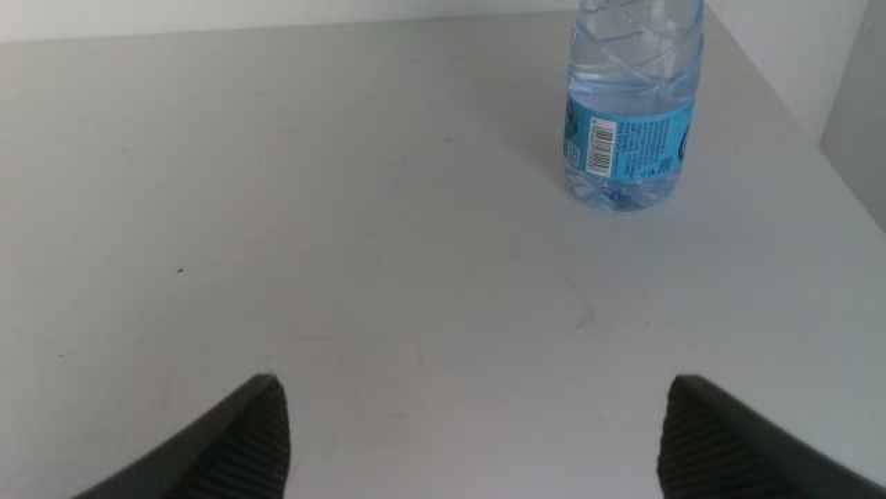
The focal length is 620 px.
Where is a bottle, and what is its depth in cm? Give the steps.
Position in the image: (638, 40)
Edges: (568, 99), (693, 107)
Size in pixels = sqrt((693 - 568)^2 + (107 - 99)^2) = 125 px
Real size ≈ 6.0 cm
Distance from the camera = focal length * real size / size in pixels = 620 * 6.0 / 125 = 29.8 cm
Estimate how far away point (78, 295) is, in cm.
32.7
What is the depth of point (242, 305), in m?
0.31
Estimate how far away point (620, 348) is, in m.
0.28
